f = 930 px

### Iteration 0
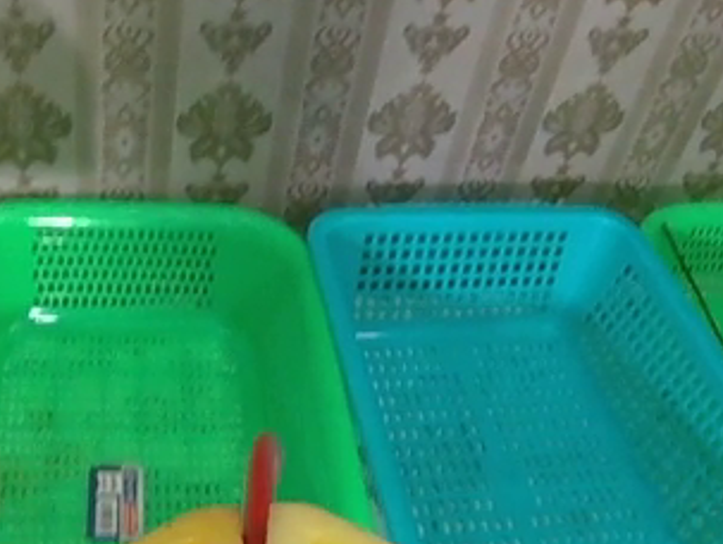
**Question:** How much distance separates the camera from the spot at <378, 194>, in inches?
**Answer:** It's about 29.1 inches away.

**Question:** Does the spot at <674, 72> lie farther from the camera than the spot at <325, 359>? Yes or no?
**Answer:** Yes.

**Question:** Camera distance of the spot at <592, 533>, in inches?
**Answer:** I'd estimate 26.0 inches.


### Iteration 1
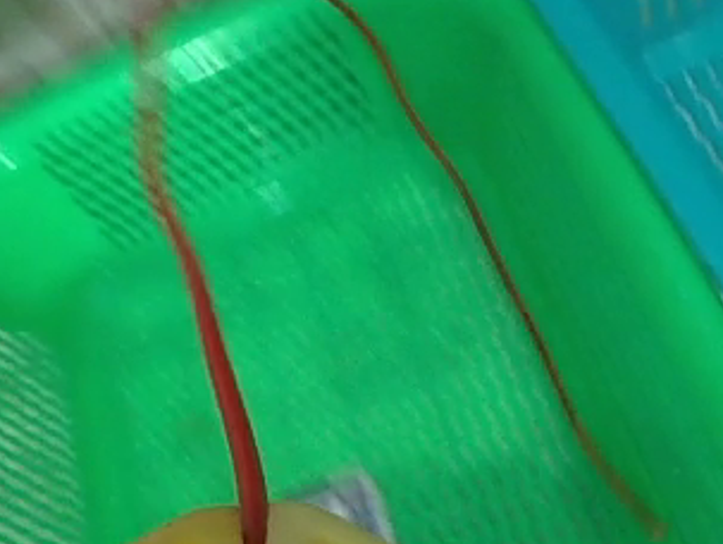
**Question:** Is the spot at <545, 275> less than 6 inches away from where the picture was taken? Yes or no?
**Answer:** No.

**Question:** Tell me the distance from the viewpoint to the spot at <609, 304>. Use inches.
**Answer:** Maybe 11.8 inches.

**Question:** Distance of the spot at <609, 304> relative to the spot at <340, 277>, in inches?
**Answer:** Just about 5.1 inches.


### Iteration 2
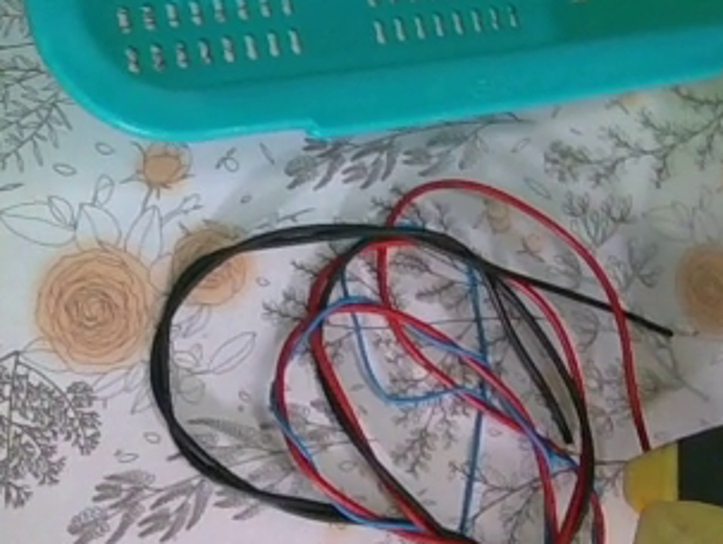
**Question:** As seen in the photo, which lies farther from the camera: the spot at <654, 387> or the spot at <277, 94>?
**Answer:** The spot at <654, 387> is further.

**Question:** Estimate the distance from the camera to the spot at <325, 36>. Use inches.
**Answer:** The camera is 13.7 inches from the spot at <325, 36>.

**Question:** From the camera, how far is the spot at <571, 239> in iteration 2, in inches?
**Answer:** 14.3 inches, roughly.

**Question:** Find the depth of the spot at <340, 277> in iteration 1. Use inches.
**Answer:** The spot at <340, 277> in iteration 1 sits about 15.6 inches away.

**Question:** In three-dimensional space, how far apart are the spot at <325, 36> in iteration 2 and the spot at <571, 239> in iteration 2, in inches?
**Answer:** My estimate is 4.7 inches.

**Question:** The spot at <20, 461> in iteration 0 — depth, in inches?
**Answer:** The camera is 23.6 inches from the spot at <20, 461> in iteration 0.

